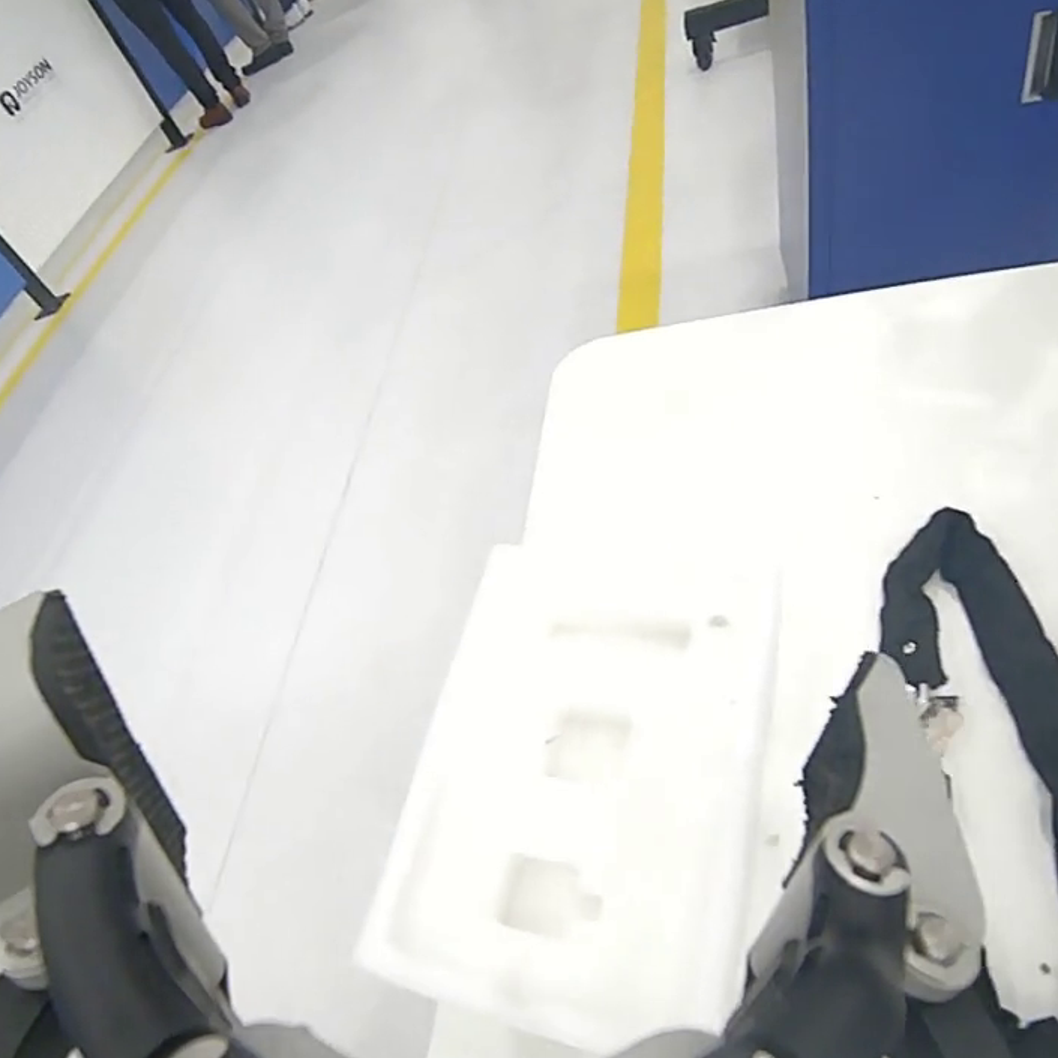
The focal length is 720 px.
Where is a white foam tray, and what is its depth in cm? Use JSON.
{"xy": [563, 884], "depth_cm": 40.5}
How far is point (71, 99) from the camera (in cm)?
310.4
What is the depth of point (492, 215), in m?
2.148
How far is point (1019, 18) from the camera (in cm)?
80.9
